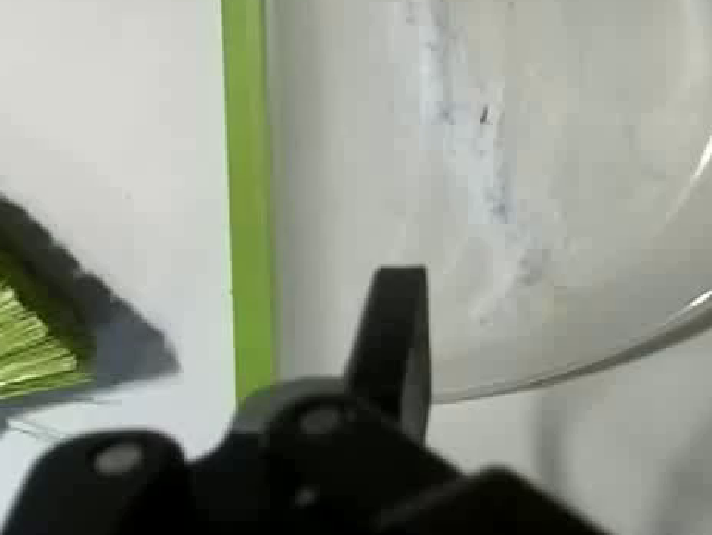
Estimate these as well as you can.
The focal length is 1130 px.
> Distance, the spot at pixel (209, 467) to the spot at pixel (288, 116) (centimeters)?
25.0 cm.
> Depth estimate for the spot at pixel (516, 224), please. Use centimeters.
38.0 cm.
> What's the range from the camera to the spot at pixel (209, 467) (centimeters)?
12.1 cm.
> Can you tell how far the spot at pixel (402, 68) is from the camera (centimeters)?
36.4 cm.
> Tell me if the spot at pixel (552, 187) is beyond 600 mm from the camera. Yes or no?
No.
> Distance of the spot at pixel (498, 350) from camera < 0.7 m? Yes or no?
Yes.
